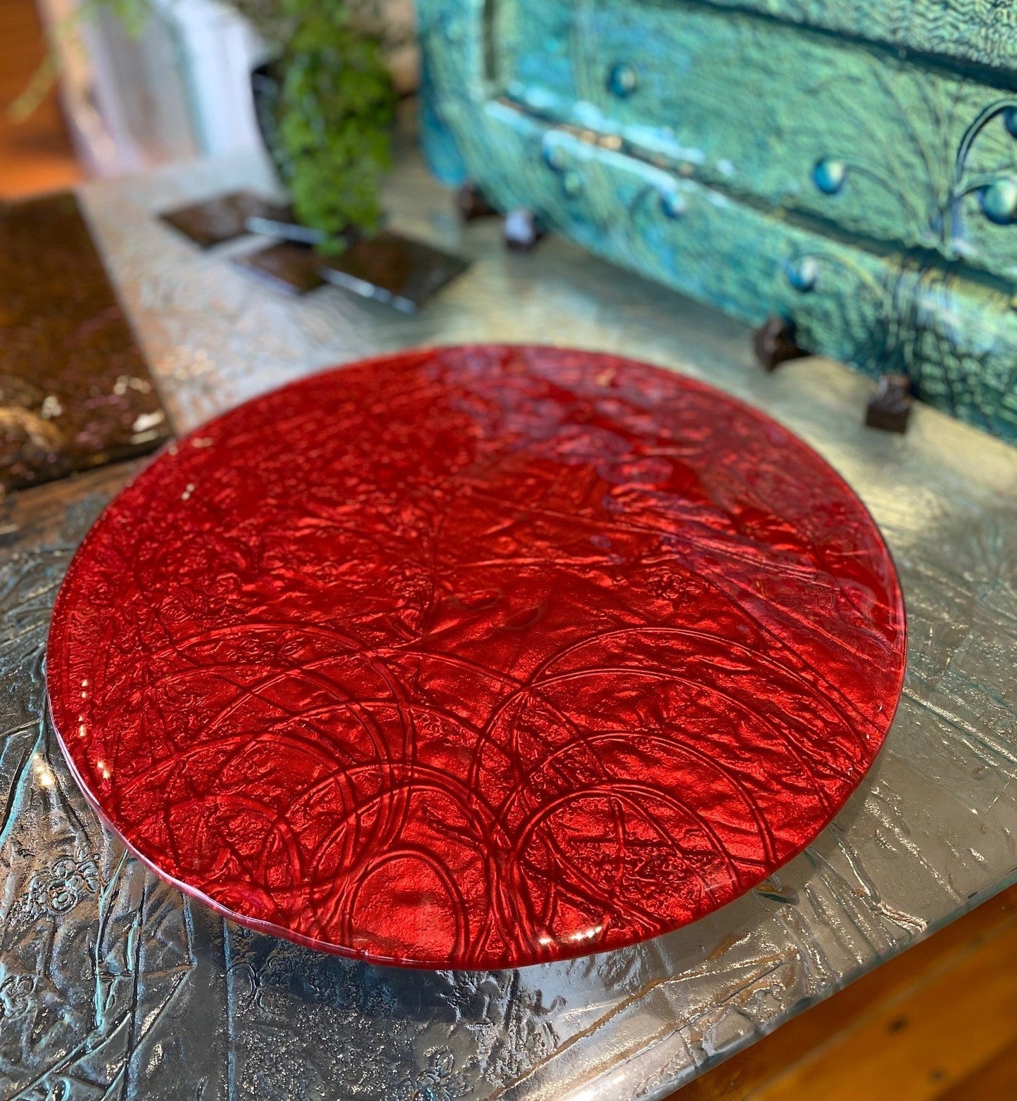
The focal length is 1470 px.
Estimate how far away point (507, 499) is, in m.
0.84
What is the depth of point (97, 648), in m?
0.76
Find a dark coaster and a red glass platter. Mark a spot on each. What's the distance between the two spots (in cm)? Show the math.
Dark coaster: at (393, 270), depth ≈ 111.6 cm
Red glass platter: at (476, 656), depth ≈ 74.9 cm
Gap across the image ≈ 27.6 cm
Depth gap = 111.6 − 74.9 = 36.7 cm
Straight-line distance = √(gap across the image² + depth gap²) = √(27.6² + 36.7²) = 45.9 cm
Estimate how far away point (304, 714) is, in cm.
72.3
